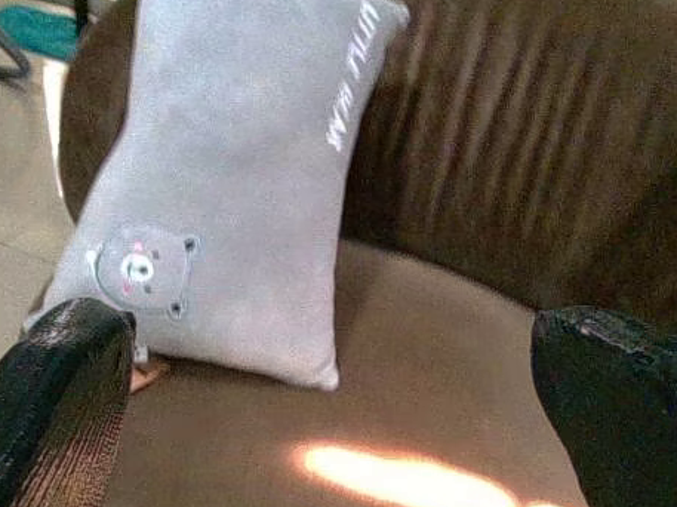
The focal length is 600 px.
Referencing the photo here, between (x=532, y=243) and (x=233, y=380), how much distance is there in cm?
39.5

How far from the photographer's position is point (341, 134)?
559 millimetres

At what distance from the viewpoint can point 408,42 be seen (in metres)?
0.71

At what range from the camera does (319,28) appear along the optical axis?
544 mm

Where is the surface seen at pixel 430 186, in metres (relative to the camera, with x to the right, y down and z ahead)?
(0.109, -0.080, 0.739)

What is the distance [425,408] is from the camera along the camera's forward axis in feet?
1.85

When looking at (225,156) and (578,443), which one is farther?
(225,156)

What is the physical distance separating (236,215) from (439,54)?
1.153 ft

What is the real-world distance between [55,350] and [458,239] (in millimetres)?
708

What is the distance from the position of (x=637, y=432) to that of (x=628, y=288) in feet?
2.11

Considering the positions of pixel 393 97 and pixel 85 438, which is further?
pixel 393 97

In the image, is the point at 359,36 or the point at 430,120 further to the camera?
the point at 430,120

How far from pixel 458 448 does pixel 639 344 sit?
1.598 feet

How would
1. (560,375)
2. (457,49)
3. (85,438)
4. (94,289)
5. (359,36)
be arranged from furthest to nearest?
1. (457,49)
2. (359,36)
3. (94,289)
4. (560,375)
5. (85,438)

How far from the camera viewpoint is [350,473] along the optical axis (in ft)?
1.61

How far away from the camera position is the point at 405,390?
0.58m

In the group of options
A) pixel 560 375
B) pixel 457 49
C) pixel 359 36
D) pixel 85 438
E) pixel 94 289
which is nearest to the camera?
pixel 85 438

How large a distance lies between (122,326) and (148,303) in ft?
1.32

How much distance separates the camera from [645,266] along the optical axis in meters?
0.65

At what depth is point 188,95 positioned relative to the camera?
49.6 centimetres

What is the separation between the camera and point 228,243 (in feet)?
1.60

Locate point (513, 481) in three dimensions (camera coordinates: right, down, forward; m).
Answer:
(0.150, 0.197, 0.524)

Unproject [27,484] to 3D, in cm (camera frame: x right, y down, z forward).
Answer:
(-3.1, 2.3, 5.7)
